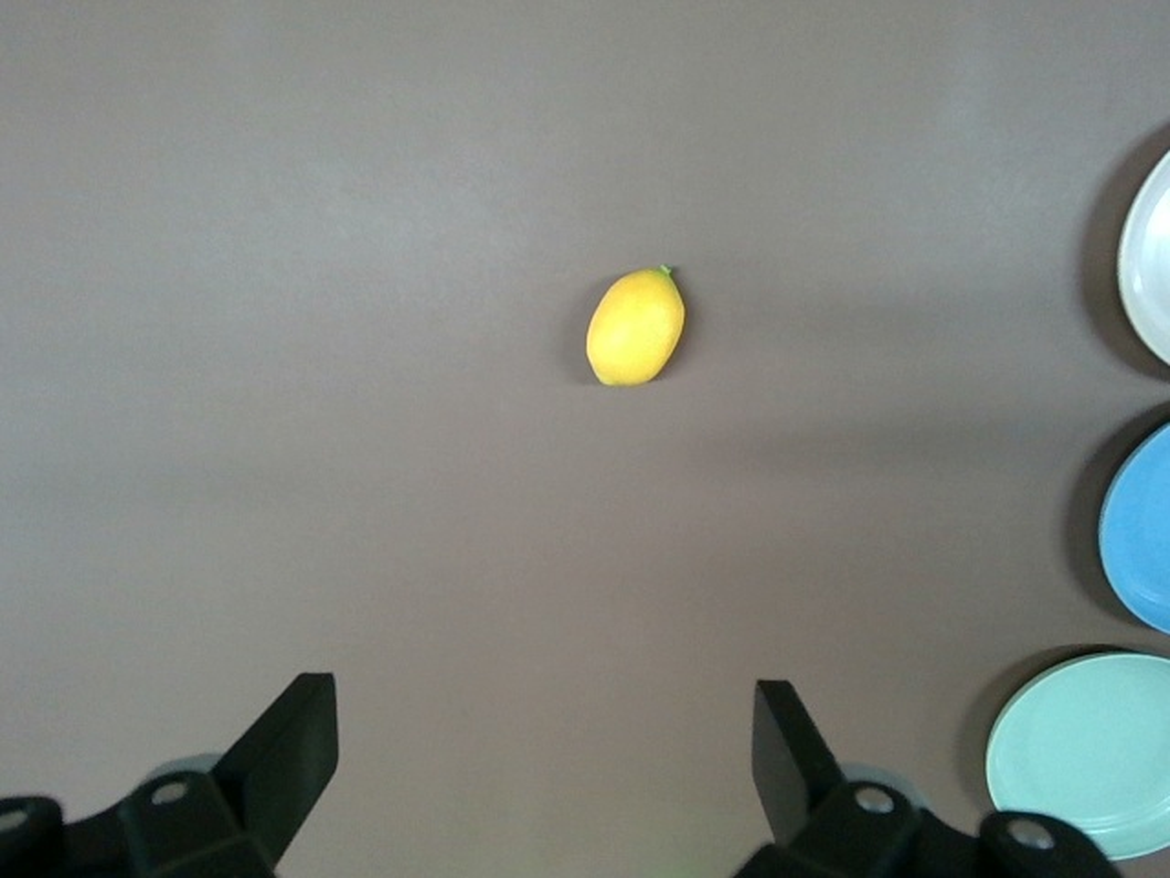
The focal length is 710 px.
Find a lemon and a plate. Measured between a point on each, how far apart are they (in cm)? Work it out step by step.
Lemon: pixel (635, 328), depth ≈ 49.2 cm
Plate: pixel (1079, 749), depth ≈ 59.1 cm
Gap across the image ≈ 50.8 cm
Depth gap = 59.1 - 49.2 = 9.9 cm
Distance = √(gap across the image² + depth gap²) = √(50.8² + 9.9²) = 51.8 cm
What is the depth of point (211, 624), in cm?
63.0
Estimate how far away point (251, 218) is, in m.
0.54
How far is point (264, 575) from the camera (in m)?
0.61
